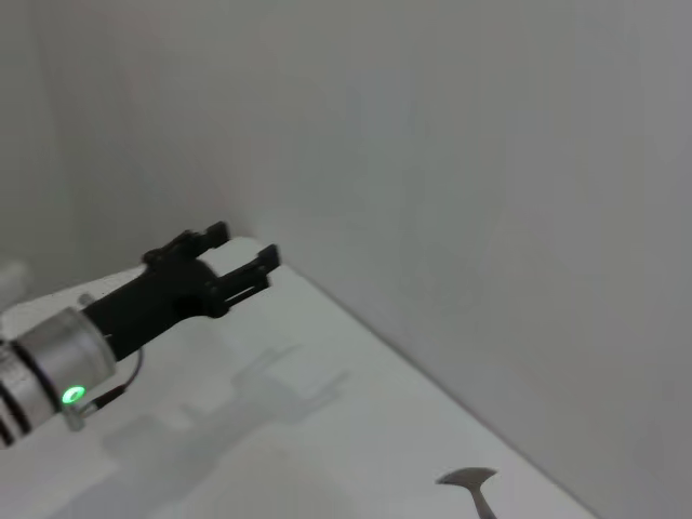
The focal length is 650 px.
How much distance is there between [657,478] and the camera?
46.5cm

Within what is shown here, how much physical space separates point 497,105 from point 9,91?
3.337 feet

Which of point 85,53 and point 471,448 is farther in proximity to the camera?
point 85,53

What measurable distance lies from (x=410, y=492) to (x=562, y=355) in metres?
0.173

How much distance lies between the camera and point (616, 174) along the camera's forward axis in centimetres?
42.5

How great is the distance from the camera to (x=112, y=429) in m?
0.587

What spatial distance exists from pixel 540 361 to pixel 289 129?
367mm

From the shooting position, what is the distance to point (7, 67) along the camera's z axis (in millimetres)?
1158

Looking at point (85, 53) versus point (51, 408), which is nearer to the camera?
point (51, 408)

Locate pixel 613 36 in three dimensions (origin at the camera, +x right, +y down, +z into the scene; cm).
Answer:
(15.9, -13.7, 40.4)

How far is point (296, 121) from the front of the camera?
0.699 metres

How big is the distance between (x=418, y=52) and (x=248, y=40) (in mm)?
259

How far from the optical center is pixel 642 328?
1.450ft

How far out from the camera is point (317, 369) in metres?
0.665

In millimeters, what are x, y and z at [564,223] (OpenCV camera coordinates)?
(150, -27, 467)

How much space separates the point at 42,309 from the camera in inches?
28.82

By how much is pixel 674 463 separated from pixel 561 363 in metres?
0.100

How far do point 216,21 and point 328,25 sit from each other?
0.661ft

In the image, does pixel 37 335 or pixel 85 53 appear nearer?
pixel 37 335

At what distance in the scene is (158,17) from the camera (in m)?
0.858

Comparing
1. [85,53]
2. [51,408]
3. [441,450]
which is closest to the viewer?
[51,408]

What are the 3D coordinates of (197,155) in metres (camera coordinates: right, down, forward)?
(-0.216, -0.146, 0.908)

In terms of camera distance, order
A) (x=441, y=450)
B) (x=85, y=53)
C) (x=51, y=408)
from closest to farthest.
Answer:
(x=51, y=408), (x=441, y=450), (x=85, y=53)
